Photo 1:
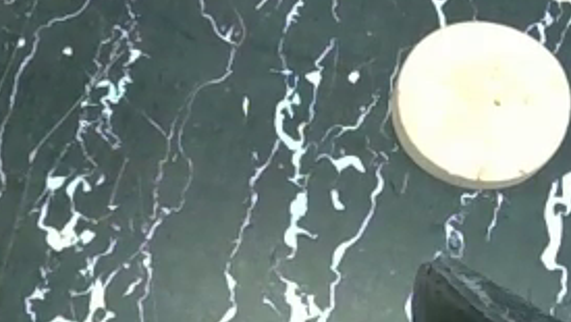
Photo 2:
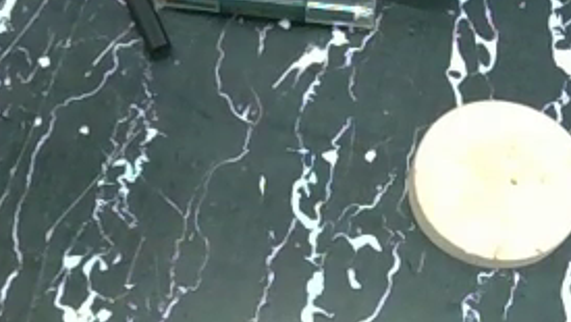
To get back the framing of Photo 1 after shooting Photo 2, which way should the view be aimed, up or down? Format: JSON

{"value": "down"}

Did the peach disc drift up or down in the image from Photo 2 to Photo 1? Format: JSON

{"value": "up"}

